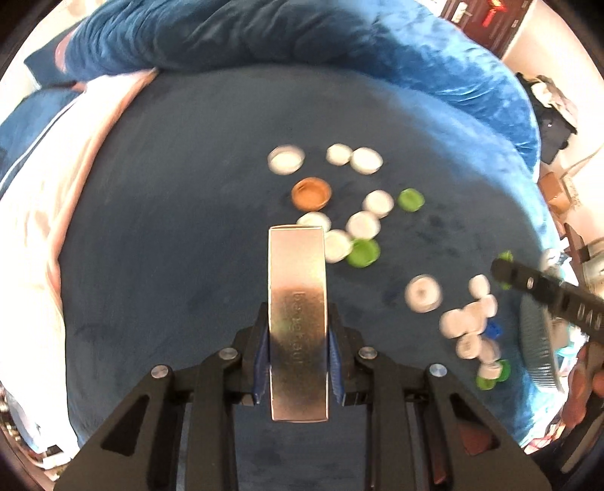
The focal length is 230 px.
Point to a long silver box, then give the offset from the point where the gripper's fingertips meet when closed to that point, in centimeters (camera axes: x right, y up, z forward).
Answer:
[298, 302], offset (-0.1, 1.3, -3.4)

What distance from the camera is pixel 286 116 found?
0.326m

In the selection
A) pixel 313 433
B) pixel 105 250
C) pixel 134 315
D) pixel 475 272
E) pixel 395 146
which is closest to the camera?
pixel 313 433

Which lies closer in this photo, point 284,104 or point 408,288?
point 408,288

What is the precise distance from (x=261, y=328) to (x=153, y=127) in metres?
0.397

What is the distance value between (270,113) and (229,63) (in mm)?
236

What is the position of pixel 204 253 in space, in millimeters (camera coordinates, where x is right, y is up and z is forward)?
(-97, -2, 218)

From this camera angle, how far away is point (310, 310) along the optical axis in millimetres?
96

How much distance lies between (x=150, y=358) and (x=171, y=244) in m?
0.119

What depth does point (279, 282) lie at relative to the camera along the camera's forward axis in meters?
0.099

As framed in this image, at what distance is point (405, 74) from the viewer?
37.6 cm

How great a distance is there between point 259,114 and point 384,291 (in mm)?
316

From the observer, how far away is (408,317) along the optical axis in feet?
0.698

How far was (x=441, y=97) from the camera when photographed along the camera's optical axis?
0.440 metres

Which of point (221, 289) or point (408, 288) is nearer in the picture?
point (221, 289)

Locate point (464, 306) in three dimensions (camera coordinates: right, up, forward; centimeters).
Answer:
(19.5, -6.5, 22.4)

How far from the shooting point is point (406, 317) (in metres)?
0.213

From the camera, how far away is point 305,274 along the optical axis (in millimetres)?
101

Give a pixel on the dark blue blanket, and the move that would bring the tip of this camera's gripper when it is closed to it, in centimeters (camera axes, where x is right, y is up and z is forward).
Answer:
(170, 226), offset (-14.4, 6.2, 9.5)

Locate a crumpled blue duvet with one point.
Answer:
(302, 38)
